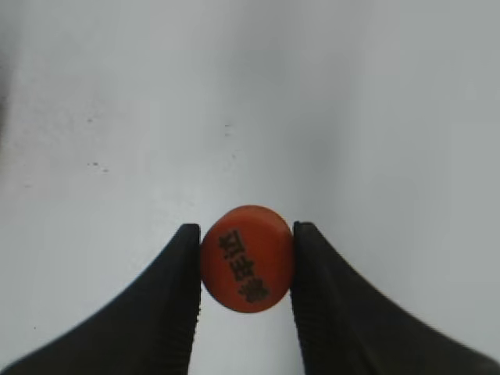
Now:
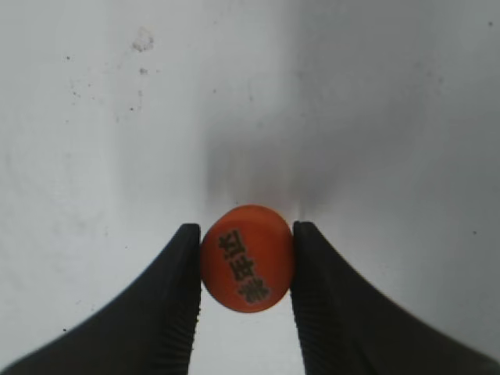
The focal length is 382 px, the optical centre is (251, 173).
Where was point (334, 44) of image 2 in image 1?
[310, 149]
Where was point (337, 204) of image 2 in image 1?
[300, 208]
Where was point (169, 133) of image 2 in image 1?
[241, 167]
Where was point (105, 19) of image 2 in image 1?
[227, 118]
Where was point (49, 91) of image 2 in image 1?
[193, 140]
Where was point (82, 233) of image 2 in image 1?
[187, 204]
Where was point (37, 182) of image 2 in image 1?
[173, 177]
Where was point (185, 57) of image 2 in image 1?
[255, 140]
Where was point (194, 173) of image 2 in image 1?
[247, 186]
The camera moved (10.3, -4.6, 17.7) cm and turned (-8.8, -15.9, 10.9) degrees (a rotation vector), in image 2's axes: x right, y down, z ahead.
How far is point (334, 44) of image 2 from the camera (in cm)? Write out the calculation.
Same point in image 1: (310, 149)
Lens distortion: small
Corrected for the turn = (310, 149) rotated by (8.8, 15.9, -10.9) degrees = (417, 61)
Shift in x = 417 - 334 = 83 px
Pixels from centre = 417 - 251 = 166 px
Depth = (focal length * move right - pixels from centre * move ahead) / shift = (382 * 10.3 - 166 * 17.7) / 83 = (3934.6 - 2938.2) / 83 = 996.4 / 83 = 12.0 cm
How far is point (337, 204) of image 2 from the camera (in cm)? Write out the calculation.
Same point in image 1: (300, 208)
Lens distortion: small
Corrected for the turn = (300, 208) rotated by (8.8, 15.9, -10.9) degrees = (415, 128)
Shift in x = 415 - 337 = 78 px
Pixels from centre = 415 - 251 = 164 px
Depth = (focal length * move right - pixels from centre * move ahead) / shift = (382 * 10.3 - 164 * 17.7) / 78 = (3934.6 - 2902.8) / 78 = 1031.8 / 78 = 13.2 cm
